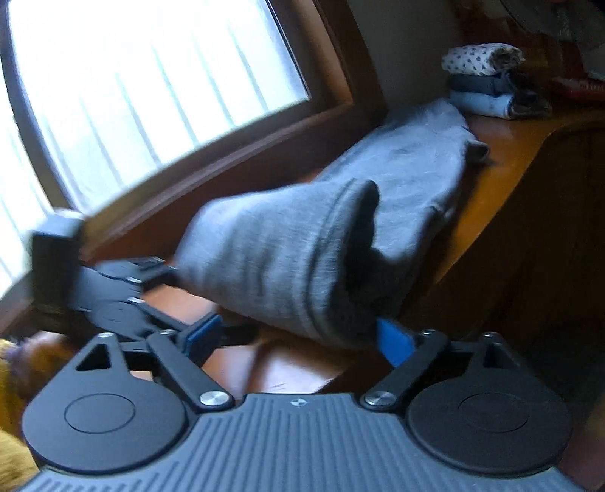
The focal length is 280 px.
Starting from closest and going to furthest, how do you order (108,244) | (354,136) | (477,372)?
1. (477,372)
2. (108,244)
3. (354,136)

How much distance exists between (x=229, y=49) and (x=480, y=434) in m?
0.735

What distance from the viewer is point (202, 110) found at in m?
0.526

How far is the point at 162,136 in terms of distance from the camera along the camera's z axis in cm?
50.0

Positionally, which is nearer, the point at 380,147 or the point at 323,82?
the point at 380,147

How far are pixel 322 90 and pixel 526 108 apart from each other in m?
0.505

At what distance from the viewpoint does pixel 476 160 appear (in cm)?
31.6

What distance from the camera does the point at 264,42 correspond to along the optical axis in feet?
1.753

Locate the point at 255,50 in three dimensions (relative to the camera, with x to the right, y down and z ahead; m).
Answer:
(-0.124, -0.506, 0.533)

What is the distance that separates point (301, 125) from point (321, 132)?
1.89 inches

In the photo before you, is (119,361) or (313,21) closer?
(119,361)

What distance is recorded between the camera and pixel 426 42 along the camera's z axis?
684 millimetres

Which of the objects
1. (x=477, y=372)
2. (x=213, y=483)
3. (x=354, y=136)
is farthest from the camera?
(x=354, y=136)

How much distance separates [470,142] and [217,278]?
35.1cm

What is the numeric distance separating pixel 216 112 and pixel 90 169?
1.006ft

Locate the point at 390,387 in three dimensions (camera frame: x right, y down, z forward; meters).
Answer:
(0.021, 0.032, 0.064)

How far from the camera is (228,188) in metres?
0.456

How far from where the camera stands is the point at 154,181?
48.4 centimetres

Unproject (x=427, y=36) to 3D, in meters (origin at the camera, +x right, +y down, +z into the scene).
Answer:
(0.426, -0.782, 0.685)

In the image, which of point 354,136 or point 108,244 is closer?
point 108,244

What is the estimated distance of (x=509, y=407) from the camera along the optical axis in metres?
0.046

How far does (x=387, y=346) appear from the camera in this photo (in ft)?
0.365

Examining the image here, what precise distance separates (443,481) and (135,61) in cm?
72.6
